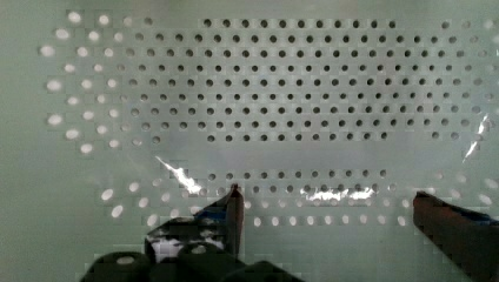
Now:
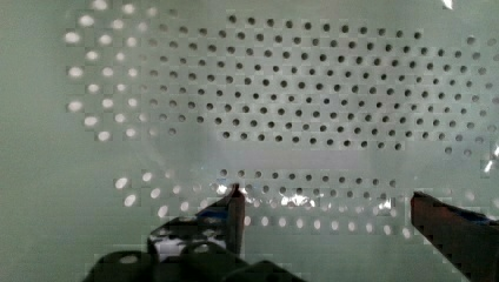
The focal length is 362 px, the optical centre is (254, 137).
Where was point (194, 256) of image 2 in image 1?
on the gripper
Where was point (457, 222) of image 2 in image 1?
on the gripper
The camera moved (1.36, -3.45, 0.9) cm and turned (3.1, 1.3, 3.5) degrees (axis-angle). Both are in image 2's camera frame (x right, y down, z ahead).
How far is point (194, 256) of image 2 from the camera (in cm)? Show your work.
Same point in image 1: it moves with the camera, so can't triangulate
Depth by eye ≈ 9.9 cm
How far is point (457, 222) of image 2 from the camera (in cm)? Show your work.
Same point in image 1: it moves with the camera, so can't triangulate
Depth by eye ≈ 13.6 cm
